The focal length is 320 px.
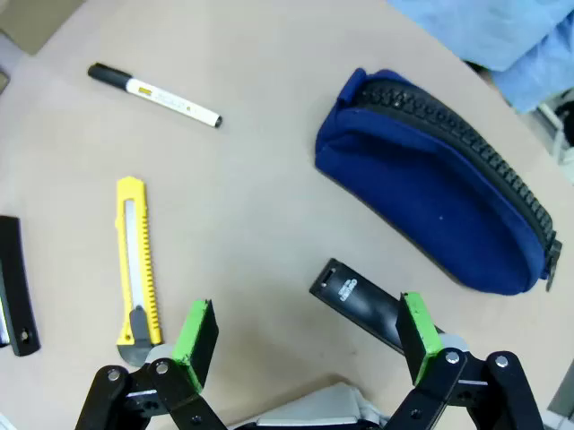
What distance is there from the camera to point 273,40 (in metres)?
0.262

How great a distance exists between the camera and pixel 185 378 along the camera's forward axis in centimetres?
8.6

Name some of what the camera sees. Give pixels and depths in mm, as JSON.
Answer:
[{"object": "navy pouch", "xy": [430, 193], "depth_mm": 217}, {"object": "marker", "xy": [152, 94], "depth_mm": 238}, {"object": "knife", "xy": [137, 260], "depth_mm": 231}]

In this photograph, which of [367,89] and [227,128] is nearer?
[367,89]

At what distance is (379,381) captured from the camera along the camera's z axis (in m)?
0.243

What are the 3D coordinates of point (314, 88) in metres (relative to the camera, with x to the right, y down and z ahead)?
(0.023, -0.113, 0.262)

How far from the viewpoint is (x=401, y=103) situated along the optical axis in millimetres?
183

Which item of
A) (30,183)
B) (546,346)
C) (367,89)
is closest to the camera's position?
(367,89)

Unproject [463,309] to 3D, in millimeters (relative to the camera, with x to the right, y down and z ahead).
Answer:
(159, 80, 258)

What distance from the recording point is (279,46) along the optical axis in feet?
0.861

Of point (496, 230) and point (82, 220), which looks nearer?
point (496, 230)

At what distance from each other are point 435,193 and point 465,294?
11.1 cm

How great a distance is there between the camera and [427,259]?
0.258m

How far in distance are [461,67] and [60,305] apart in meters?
0.445

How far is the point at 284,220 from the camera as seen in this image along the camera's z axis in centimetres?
24.8

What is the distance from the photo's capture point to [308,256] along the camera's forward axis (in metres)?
0.247

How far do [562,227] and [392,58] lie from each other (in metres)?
0.276

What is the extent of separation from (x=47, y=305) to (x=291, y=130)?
0.254 m
